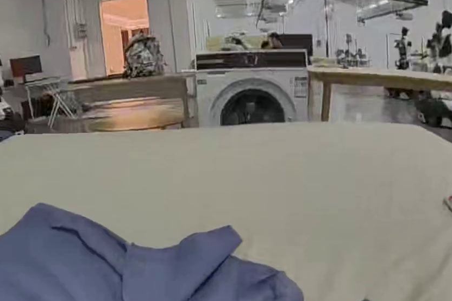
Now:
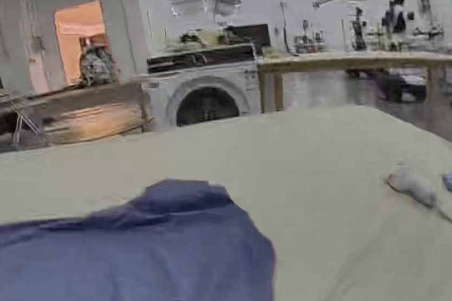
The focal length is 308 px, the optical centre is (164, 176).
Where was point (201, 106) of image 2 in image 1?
[244, 108]
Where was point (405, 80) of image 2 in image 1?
[445, 105]
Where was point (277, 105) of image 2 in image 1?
[323, 115]
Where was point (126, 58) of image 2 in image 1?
[169, 54]
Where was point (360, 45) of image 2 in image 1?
[403, 65]
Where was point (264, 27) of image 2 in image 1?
[308, 37]
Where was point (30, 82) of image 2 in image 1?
[70, 68]
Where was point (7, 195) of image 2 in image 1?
[45, 175]
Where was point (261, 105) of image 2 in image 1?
[307, 113]
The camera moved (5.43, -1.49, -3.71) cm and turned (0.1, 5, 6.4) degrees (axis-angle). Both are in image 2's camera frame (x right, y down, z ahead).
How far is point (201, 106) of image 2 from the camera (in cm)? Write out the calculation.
Same point in image 1: (244, 108)
Lens distortion: small
Without the rotation = (244, 108) rotated by (-0.1, -5, -6.4) degrees = (208, 103)
Disparity in x = 208 - 201 = 7 px, too small to triangulate
Depth by eye ≈ 166.9 cm
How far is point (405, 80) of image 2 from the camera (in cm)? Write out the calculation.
Same point in image 1: (445, 105)
Lens distortion: too large to triangulate
Depth by eye ≈ 308.8 cm
